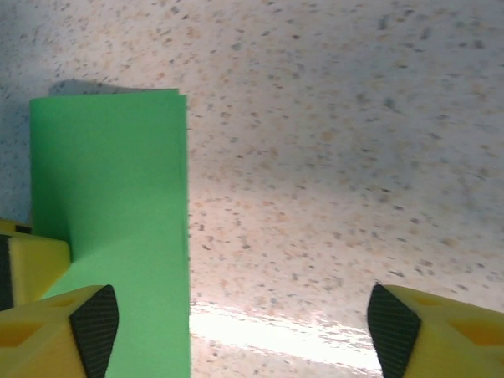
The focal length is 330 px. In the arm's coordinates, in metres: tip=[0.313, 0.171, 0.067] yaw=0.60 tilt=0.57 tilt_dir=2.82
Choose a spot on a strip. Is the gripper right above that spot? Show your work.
Strip: at (111, 185)
Where the gripper would land: (289, 255)
Gap right in the picture ≈ -0.099 m
Gap up in the picture ≈ 0.031 m
Picture right, in the arm's axes = (cos(yaw), sin(yaw)) = (cos(0.60), sin(0.60)) = (0.825, 0.565)
Picture up, in the arm's axes = (-sin(yaw), cos(yaw)) = (-0.565, 0.825)
Move = gap right × picture right + gap up × picture up = -0.099 × (0.825, 0.565) + 0.031 × (-0.565, 0.825) = (-0.099, -0.030) m
Goal = tip + move = (0.313, 0.171) + (-0.099, -0.030) = (0.214, 0.141) m
Distance to move = √((-0.099)² + (-0.030)²) = 0.103 m
Lined up (within 0.02 m)? 0.103 ≥ 0.02, so no
